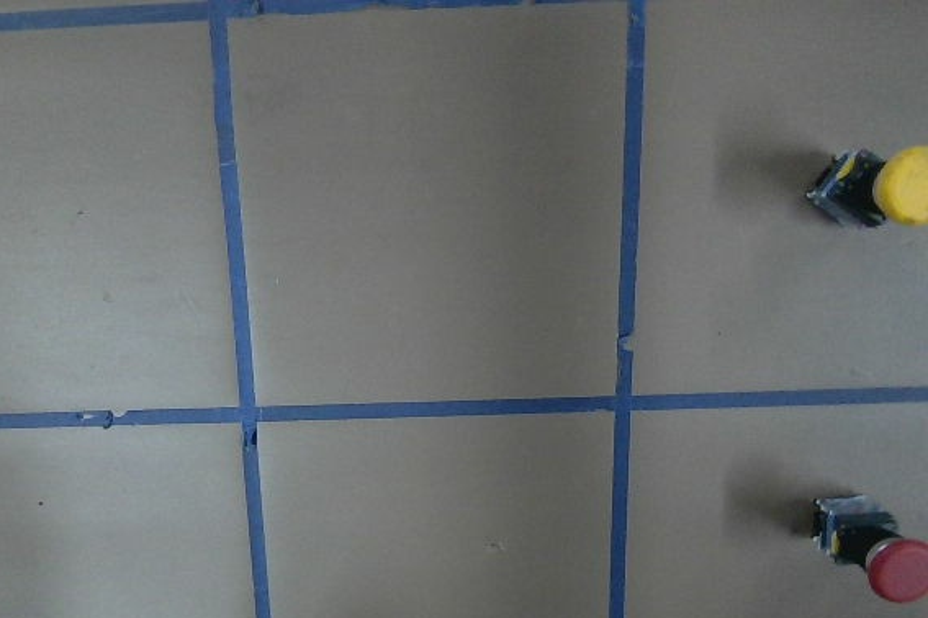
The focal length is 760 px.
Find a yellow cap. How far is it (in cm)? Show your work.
Location: (900, 187)
Edge pixels: (900, 152), (900, 223)
Size in the image = 223 − 152 = 71 px
Physical size ≈ 3.4 cm
Distance = focal length × physical size ÷ size in the image = 760 × 3.4 ÷ 71 = 36.4 cm
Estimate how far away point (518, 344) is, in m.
0.475
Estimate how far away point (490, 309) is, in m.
0.470
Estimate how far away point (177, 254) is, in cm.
46.8
